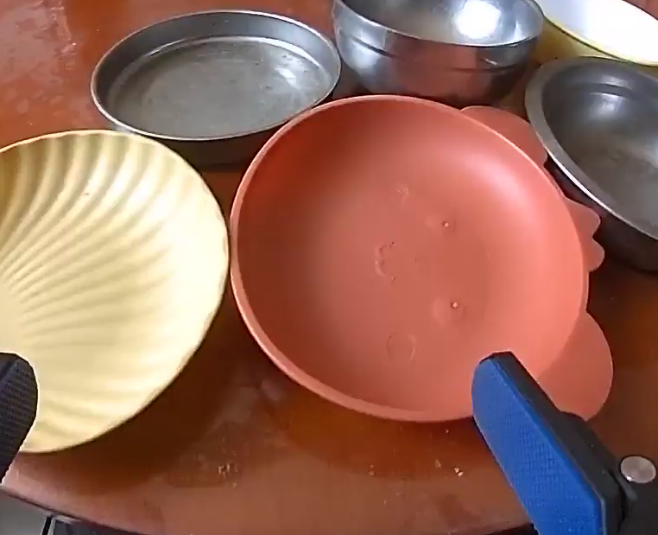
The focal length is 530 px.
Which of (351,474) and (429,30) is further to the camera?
(429,30)

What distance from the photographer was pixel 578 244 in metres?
0.189

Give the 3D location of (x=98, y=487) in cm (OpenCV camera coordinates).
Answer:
(-7.2, 7.4, 15.2)

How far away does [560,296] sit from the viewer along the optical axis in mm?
182

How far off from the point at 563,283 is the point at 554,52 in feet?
0.587

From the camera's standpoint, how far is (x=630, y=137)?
10.46 inches

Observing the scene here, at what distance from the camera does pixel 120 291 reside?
0.633 ft

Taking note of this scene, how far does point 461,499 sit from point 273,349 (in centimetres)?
7.9

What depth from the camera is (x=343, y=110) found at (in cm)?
23.5

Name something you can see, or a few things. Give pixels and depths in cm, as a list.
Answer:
- orange plate (393, 257): 21.2 cm
- yellow shell plate (65, 276): 19.5 cm
- wooden table (5, 49): 32.4 cm
- flat metal pan (218, 80): 29.1 cm

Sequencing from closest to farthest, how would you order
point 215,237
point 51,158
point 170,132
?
point 215,237, point 51,158, point 170,132

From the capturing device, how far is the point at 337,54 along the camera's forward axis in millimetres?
276

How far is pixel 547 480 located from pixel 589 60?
0.814 ft

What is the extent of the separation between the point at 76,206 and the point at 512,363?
0.188m

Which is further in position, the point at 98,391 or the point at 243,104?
the point at 243,104

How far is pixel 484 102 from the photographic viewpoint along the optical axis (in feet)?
0.805

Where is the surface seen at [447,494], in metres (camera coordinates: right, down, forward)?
(0.040, 0.074, 0.158)

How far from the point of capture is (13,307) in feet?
0.608
